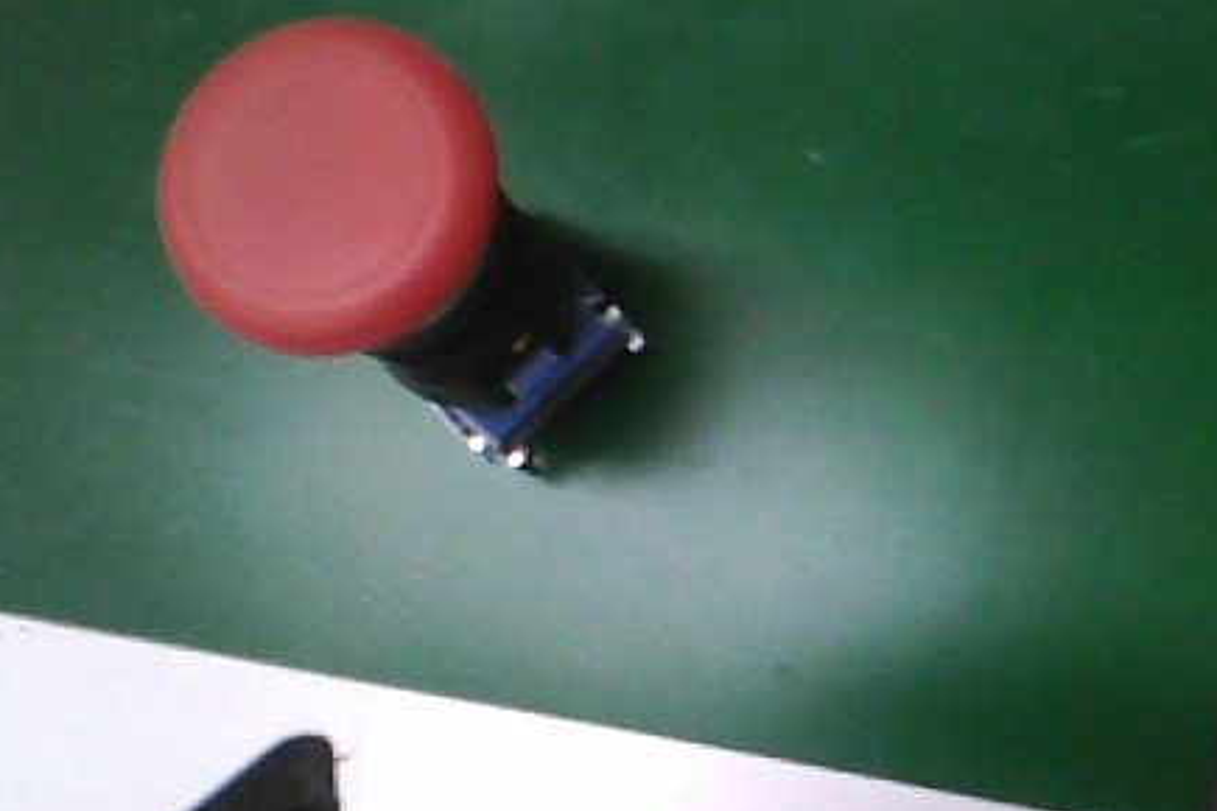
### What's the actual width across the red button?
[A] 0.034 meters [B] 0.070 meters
A

